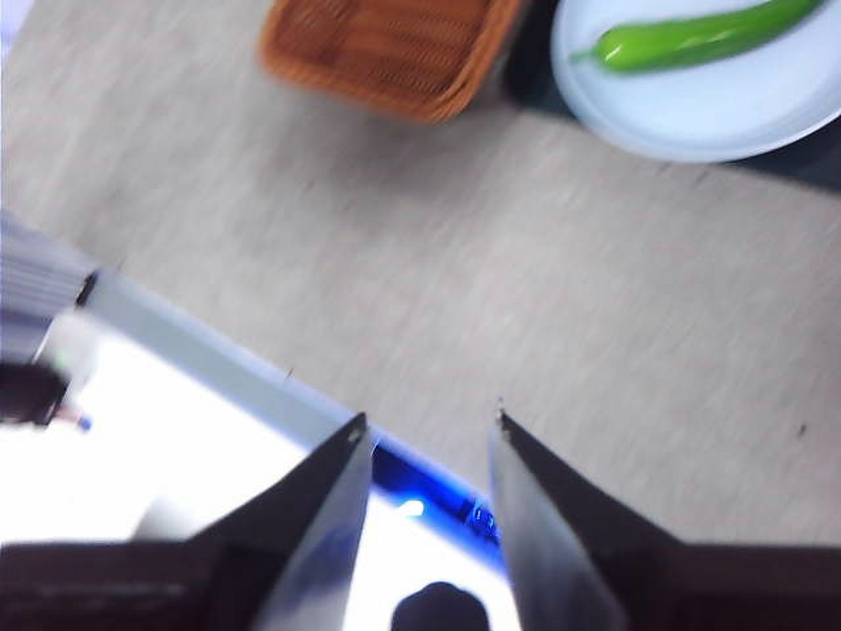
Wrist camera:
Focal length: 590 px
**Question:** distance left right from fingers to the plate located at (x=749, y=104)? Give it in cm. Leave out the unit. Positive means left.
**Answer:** -19.8

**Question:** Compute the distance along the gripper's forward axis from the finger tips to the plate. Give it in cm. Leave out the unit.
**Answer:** 28.9

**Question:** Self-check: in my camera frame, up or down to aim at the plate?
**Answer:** up

